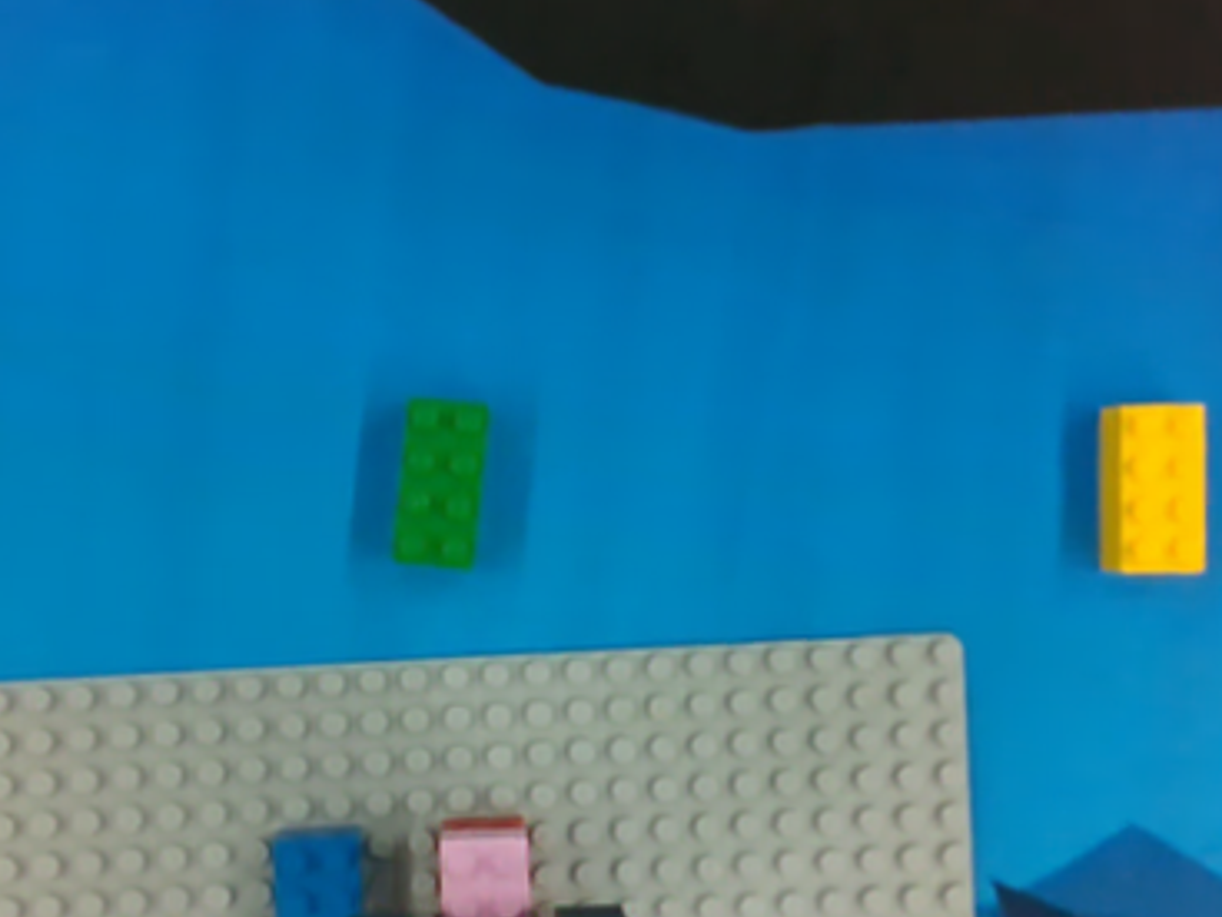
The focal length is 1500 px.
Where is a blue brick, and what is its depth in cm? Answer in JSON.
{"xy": [313, 852], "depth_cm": 27.7}
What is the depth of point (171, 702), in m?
0.29
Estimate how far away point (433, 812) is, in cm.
29.3
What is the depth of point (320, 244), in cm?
29.1
